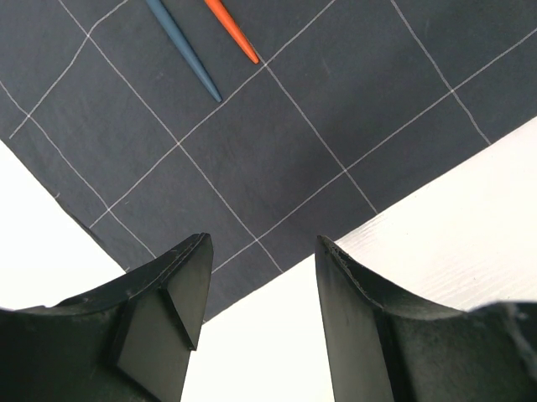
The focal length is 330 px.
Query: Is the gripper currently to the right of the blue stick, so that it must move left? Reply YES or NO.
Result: YES.
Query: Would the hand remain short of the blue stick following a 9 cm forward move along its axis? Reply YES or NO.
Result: YES.
